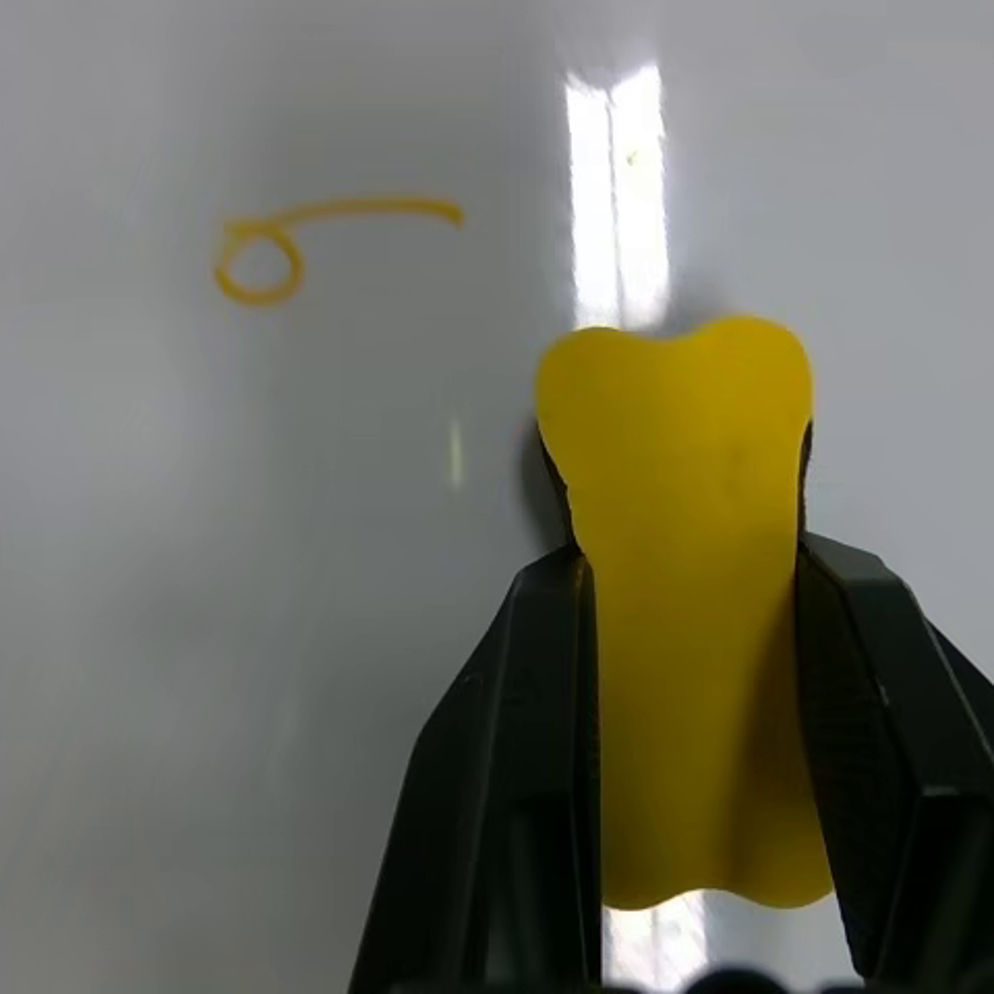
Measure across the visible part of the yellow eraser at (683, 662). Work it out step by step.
Real size ≈ 6.2 cm
Edge pixels: (672, 338), (692, 891)
Size in the image = √((692 − 672)² + (891 − 338)²) = 553 px
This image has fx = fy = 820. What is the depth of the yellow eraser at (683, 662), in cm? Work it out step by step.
Depth = focal length × real size ÷ size in the image = 820 × 6.2 ÷ 553 = 9.2 cm
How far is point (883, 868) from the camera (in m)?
0.067
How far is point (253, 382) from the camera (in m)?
0.112
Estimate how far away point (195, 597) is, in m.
0.109
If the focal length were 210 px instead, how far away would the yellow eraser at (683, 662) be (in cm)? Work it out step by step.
Depth = focal length × real size ÷ size in the image = 210 × 6.2 ÷ 553 = 2.4 cm
